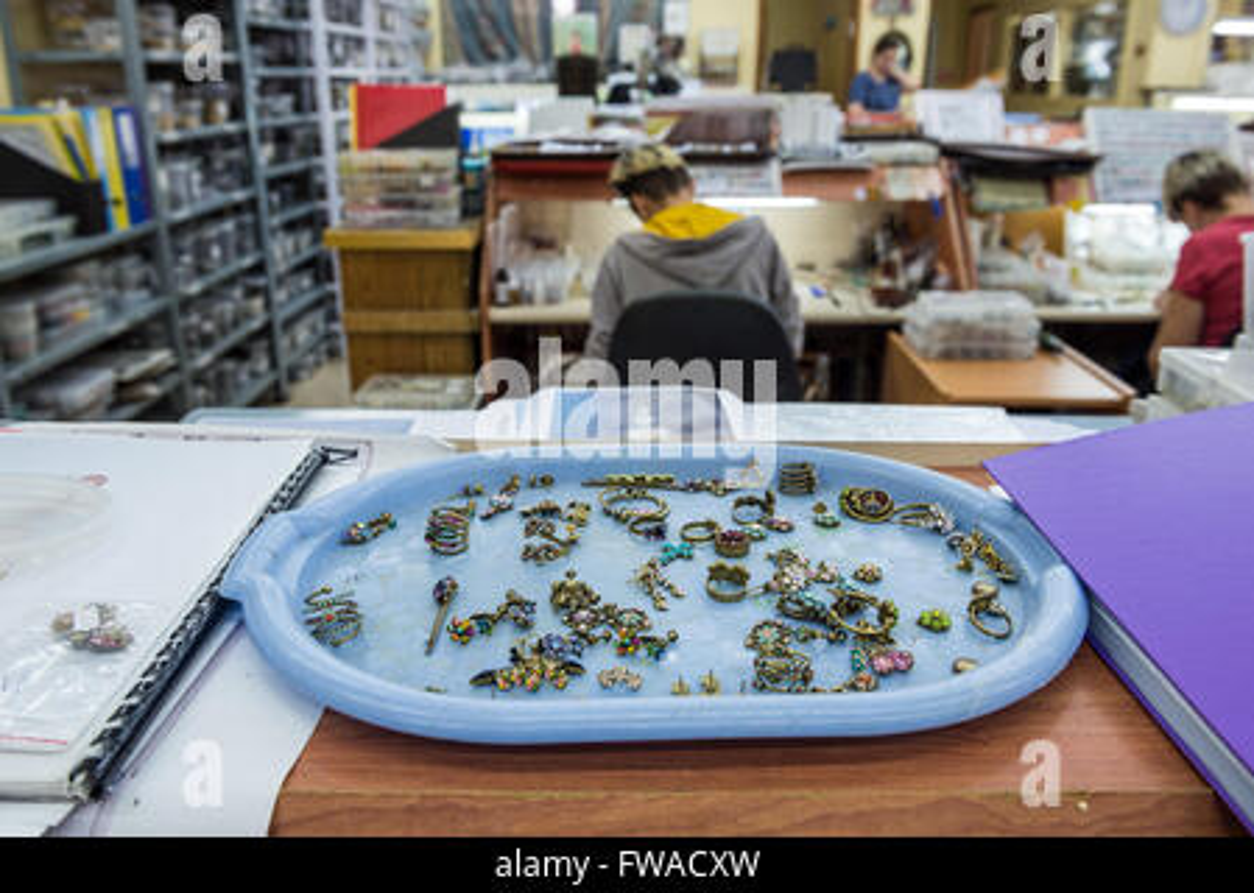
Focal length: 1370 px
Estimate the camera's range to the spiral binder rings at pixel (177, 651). The camera depth at the spiral binder rings at pixel (177, 651) is 60.0 cm.
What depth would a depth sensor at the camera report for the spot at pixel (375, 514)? The spot at pixel (375, 514) sits 74.9 cm from the camera.
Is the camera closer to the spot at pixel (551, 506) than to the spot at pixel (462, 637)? no
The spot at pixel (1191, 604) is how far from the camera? The spot at pixel (1191, 604) lies at roughly 59.5 cm from the camera.
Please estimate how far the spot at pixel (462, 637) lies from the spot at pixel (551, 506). Straight-line distance, the spot at pixel (462, 637) to the spot at pixel (551, 506): 14.2 cm.
